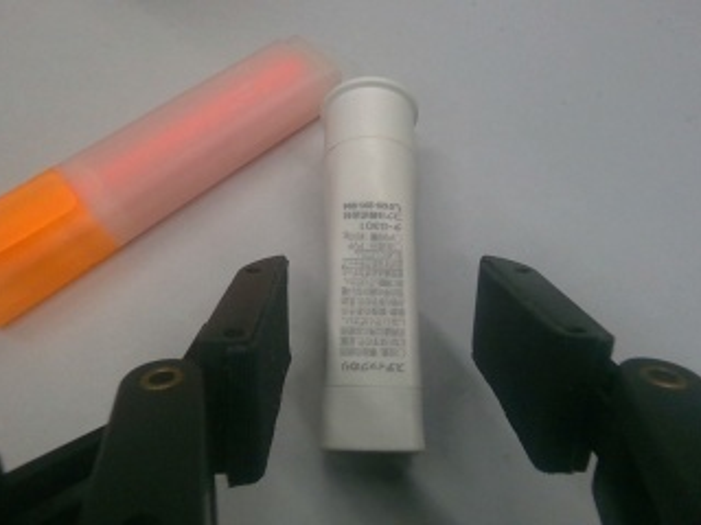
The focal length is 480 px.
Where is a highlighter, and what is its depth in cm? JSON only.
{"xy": [5, 257], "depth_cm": 10.7}
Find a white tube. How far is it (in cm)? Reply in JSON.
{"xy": [373, 421], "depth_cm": 9.1}
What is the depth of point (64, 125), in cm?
14.6
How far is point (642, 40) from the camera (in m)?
0.166
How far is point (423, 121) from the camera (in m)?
0.148
